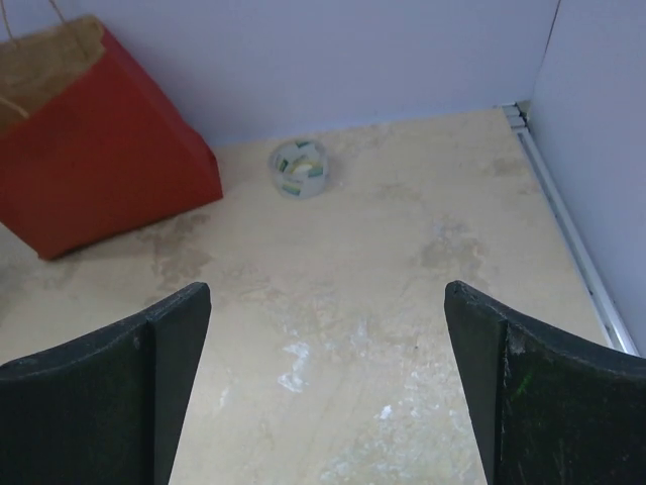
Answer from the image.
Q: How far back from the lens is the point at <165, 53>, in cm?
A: Approx. 63 cm
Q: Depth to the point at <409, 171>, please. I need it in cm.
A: Approx. 63 cm
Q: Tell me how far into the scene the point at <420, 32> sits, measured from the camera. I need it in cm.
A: Approx. 61 cm
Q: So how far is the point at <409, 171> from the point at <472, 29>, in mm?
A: Approx. 235 mm
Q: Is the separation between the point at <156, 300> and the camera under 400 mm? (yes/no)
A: No
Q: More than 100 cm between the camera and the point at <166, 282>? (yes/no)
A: No
